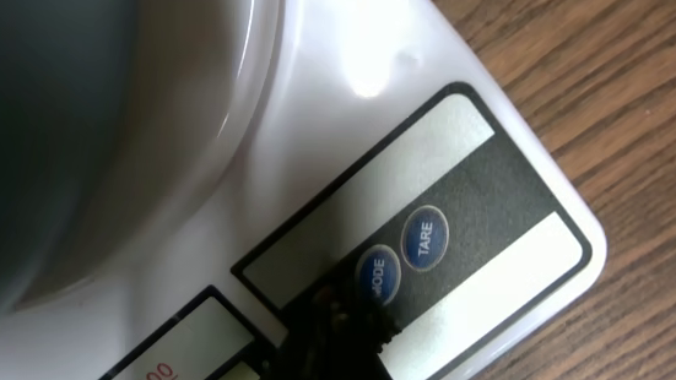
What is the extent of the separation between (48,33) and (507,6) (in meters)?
0.11

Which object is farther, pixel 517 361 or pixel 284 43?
pixel 517 361

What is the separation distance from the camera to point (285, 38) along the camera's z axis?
0.08 meters

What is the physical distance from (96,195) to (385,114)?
6.9 cm

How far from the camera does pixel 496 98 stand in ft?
0.29

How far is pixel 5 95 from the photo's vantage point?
8.9 centimetres

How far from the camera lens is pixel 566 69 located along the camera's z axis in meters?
0.10

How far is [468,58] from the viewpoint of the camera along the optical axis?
8.6cm

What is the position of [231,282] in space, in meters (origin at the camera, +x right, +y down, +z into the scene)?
(-0.025, 0.022, 0.093)

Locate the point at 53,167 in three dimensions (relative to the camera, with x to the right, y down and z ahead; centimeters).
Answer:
(-6.6, -0.5, 9.1)

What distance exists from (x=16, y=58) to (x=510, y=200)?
0.12 meters

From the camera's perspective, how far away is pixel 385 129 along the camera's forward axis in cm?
8.8

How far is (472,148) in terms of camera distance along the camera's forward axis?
0.09m

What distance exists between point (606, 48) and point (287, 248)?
98 mm

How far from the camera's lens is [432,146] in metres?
0.09

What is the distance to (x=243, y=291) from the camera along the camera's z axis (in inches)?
3.70

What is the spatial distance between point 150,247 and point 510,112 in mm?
87

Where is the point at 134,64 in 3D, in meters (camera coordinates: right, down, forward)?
(-0.046, -0.029, 0.089)

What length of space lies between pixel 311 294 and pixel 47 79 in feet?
0.26

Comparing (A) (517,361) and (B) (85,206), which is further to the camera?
(A) (517,361)
